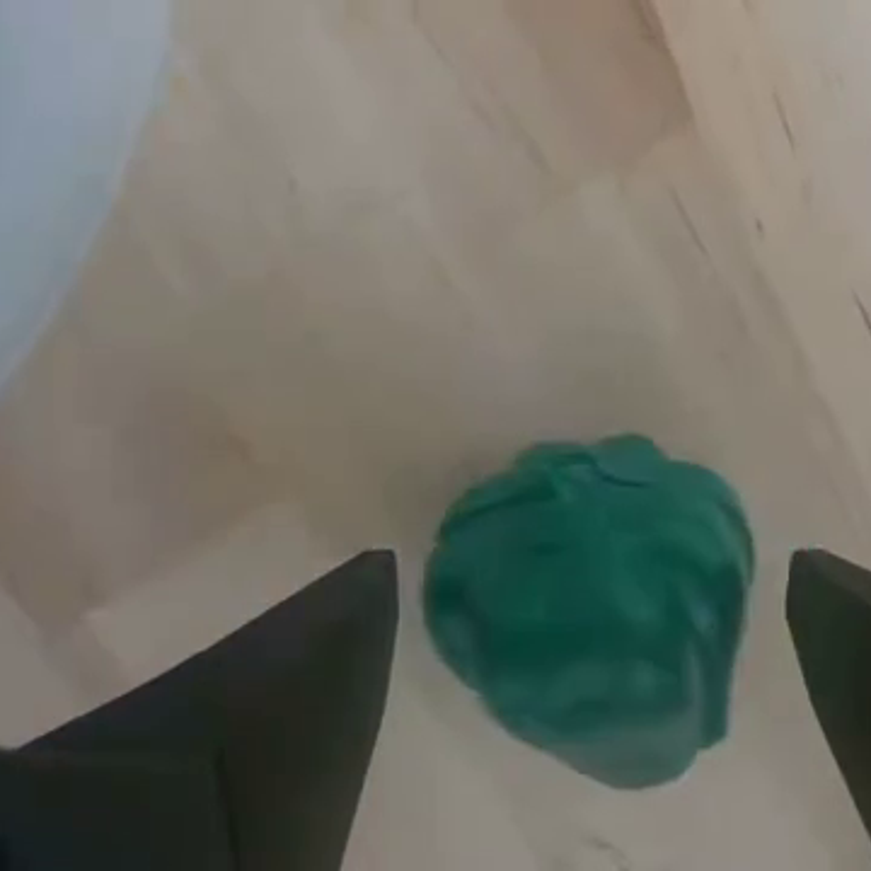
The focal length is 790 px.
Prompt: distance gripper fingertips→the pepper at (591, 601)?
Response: About 0.010 m.

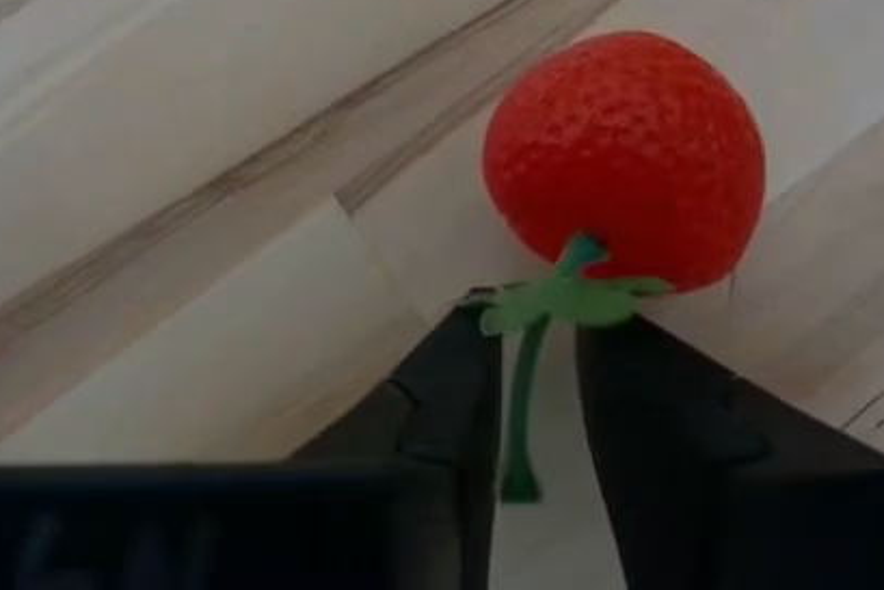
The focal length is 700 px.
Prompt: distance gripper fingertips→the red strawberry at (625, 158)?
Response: About 0.033 m.

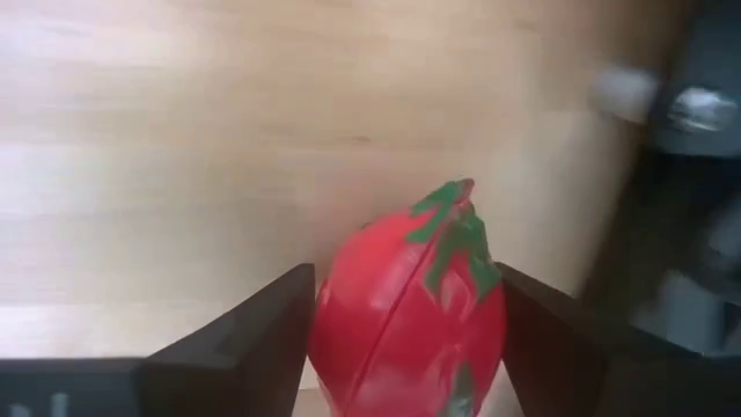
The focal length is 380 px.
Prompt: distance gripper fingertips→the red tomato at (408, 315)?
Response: About 0.035 m.

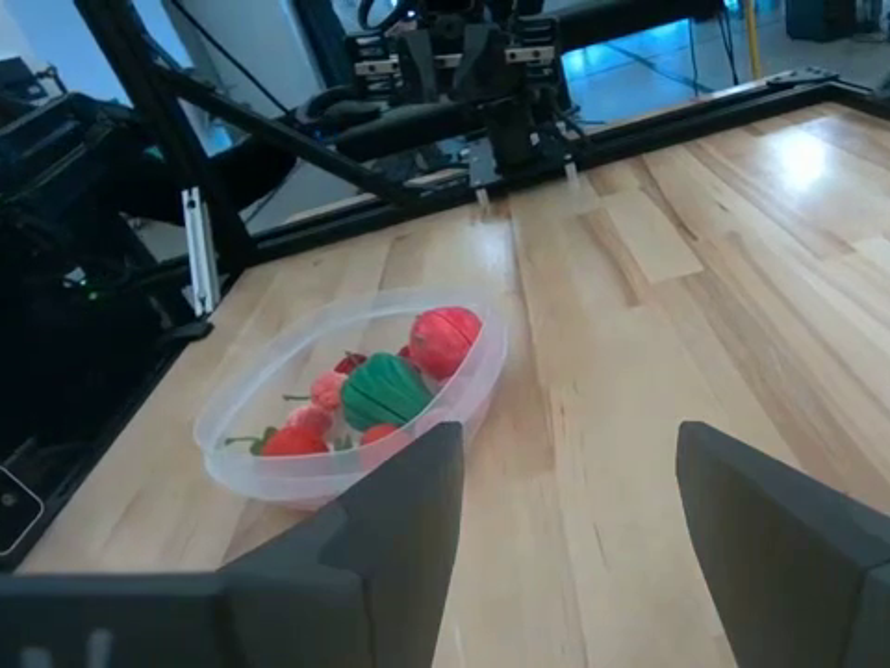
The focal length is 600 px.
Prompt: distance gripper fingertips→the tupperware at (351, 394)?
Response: About 0.247 m.

